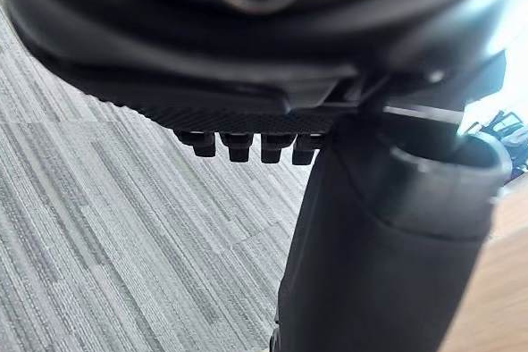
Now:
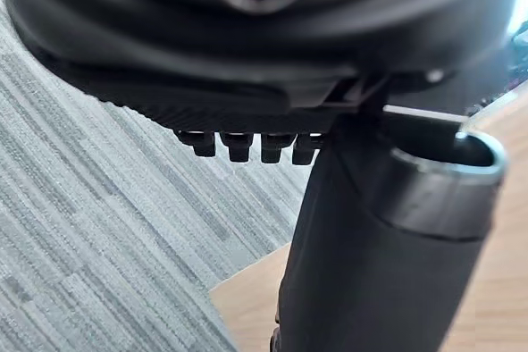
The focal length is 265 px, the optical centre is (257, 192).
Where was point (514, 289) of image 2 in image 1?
out of view
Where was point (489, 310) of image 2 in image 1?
out of view
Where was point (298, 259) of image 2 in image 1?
on the gripper
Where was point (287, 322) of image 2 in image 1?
on the gripper
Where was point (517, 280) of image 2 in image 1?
out of view
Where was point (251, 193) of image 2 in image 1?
[247, 272]
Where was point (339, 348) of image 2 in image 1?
on the gripper
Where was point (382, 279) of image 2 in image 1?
on the gripper
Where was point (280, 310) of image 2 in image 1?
on the gripper
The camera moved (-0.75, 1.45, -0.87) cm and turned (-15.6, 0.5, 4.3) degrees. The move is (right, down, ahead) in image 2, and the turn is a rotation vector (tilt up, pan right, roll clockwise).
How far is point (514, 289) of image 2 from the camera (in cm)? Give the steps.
Match in image 1: out of view, so can't triangulate
Depth by eye ≈ 16.8 cm
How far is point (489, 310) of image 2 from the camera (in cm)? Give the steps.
Match in image 1: out of view, so can't triangulate
Depth by eye ≈ 18.1 cm
